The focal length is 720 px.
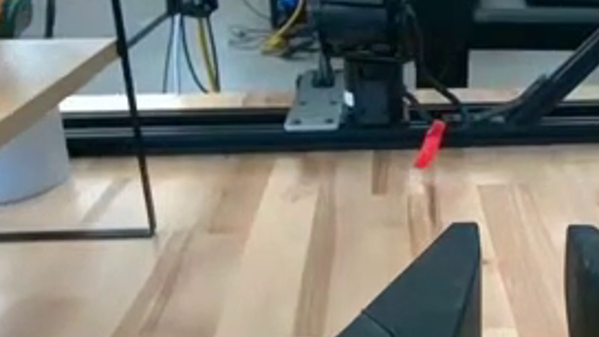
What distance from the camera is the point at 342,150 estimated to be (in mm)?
675

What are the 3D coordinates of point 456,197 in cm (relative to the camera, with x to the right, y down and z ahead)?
(12.8, 2.4, 57.0)

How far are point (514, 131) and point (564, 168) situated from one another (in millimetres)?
72

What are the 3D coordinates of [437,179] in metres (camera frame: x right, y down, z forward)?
(0.118, 0.010, 0.603)

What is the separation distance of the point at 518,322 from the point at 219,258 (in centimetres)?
21.1

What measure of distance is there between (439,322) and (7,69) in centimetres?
41.5

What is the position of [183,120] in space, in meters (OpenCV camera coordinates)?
(-0.107, -0.048, 0.733)

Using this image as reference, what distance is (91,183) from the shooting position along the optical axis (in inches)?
25.30

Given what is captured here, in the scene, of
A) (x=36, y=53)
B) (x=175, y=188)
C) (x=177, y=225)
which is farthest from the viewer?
(x=175, y=188)

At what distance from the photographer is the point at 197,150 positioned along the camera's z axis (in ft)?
2.280

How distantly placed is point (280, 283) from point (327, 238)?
0.199 ft

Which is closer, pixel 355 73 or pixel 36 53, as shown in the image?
pixel 36 53

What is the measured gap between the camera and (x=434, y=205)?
1.842ft

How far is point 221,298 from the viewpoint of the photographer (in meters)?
0.474

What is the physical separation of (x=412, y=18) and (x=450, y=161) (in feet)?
0.441

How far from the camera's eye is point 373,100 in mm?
670

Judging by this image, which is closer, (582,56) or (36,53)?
(36,53)

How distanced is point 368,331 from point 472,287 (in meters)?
0.016

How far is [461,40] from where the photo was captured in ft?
3.115

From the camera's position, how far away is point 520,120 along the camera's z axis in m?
0.659

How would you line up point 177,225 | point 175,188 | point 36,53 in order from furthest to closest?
1. point 175,188
2. point 177,225
3. point 36,53

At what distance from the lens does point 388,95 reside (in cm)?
66.7

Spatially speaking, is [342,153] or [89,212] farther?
[342,153]
